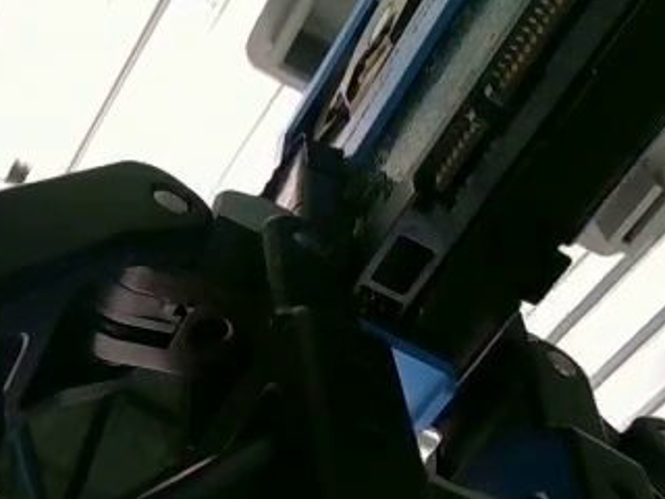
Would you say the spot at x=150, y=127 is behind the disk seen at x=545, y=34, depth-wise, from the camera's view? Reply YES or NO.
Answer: YES.
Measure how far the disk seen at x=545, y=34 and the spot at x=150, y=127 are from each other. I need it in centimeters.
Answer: 30.8 cm.
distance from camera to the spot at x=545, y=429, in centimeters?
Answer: 11.1 cm.
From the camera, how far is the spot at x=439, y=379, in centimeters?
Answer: 12.2 cm.
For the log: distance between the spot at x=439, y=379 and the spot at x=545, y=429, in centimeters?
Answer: 1.8 cm.
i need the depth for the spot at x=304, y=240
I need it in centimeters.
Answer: 11.9 cm.
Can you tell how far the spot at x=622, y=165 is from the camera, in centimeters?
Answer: 10.7 cm.
